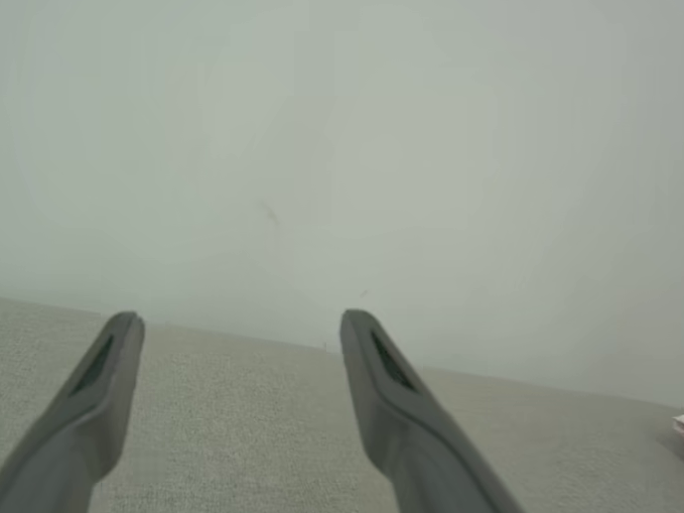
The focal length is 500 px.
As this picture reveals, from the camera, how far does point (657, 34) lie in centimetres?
68.3

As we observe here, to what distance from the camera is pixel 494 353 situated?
31.94 inches

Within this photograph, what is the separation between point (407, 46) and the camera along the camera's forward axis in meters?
0.586

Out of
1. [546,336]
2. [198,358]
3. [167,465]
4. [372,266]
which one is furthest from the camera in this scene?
[546,336]

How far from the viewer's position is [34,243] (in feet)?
1.742

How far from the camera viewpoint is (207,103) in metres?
0.535

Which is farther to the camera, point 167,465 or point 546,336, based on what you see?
point 546,336

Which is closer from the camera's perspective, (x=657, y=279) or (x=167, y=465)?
(x=167, y=465)

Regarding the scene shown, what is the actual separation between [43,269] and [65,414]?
577 mm

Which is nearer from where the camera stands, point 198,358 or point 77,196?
point 198,358

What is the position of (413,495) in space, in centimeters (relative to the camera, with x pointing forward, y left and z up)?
(7.2, -1.0, -3.3)

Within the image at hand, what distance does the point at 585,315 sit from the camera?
0.832 meters

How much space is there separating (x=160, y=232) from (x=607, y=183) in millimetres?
597

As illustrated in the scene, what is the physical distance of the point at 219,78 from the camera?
1.737ft

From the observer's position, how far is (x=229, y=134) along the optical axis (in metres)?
0.557

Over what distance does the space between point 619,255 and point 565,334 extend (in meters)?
0.136

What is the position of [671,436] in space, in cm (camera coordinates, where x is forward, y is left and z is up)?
(55.9, -31.9, -17.8)

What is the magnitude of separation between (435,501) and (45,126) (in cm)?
56.6

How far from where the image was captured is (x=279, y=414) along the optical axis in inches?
13.42

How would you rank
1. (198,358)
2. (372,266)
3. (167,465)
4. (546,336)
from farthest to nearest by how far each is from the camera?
(546,336)
(372,266)
(198,358)
(167,465)

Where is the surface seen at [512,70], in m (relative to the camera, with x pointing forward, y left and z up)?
(0.639, -0.196, 0.221)

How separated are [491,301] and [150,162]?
1.682ft

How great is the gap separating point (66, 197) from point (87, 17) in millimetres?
198
